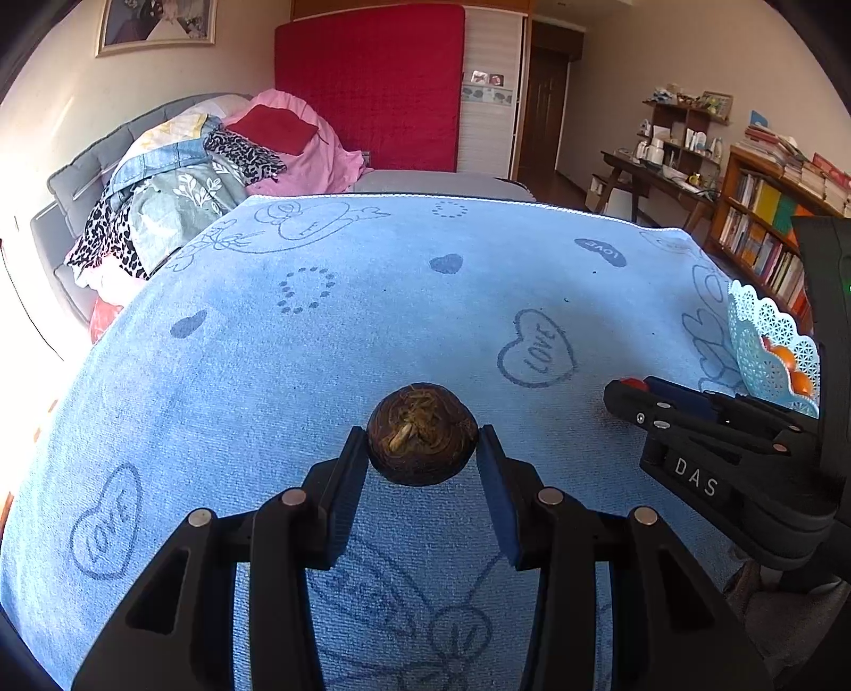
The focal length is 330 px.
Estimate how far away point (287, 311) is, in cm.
23.6
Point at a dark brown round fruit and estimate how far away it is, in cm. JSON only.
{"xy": [420, 432], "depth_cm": 10.7}
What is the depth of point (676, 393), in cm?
14.3
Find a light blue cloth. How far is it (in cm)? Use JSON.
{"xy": [270, 337], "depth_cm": 21.2}
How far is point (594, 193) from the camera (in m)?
2.436
